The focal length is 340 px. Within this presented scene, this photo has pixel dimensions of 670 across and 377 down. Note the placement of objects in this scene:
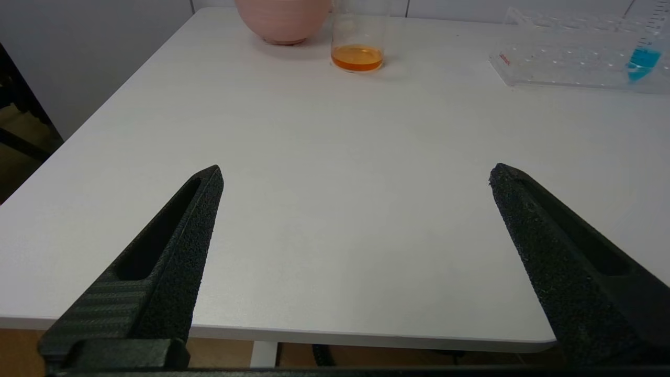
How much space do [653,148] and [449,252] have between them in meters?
0.29

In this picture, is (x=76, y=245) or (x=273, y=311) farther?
(x=76, y=245)

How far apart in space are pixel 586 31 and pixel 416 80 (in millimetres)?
223

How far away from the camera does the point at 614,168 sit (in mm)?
332

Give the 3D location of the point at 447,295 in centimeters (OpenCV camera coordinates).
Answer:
(7.9, 7.4, 22.9)

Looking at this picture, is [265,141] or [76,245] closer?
[76,245]

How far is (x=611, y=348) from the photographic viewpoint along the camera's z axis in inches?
2.63

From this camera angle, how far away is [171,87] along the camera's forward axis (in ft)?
1.34

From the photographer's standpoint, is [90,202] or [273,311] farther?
[90,202]

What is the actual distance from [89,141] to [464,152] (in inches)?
14.73

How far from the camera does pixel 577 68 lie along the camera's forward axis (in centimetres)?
45.0

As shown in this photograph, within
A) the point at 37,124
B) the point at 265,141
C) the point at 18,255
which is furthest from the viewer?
the point at 37,124

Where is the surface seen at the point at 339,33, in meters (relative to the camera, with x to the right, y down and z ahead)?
(0.010, -0.200, 0.442)

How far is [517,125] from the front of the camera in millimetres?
377

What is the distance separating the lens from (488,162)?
0.33 meters

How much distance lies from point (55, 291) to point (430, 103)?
0.39m

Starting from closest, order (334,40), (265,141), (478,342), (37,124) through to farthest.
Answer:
1. (478,342)
2. (265,141)
3. (334,40)
4. (37,124)

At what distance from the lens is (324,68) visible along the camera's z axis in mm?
455

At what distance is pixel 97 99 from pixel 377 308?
0.86 m

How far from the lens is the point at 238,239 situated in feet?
0.84

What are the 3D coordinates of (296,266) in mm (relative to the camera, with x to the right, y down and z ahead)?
(-25, 57, 241)

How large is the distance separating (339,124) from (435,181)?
0.398ft

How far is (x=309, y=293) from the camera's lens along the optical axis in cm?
22.6
